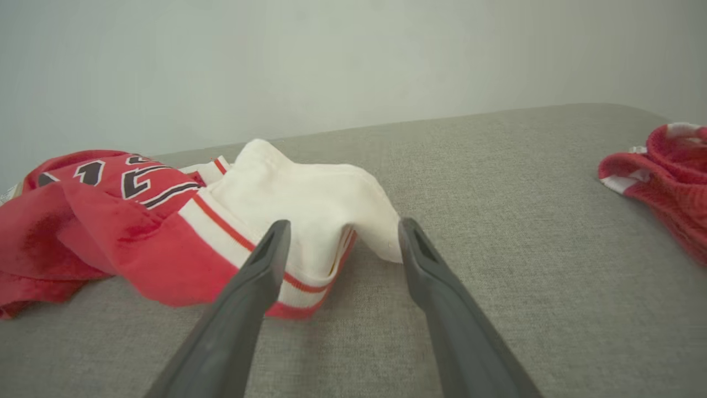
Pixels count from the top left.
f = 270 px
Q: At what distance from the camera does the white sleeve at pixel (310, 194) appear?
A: 147 mm
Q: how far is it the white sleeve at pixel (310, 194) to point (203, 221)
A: 58 mm
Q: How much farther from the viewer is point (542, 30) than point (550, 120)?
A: 115 mm
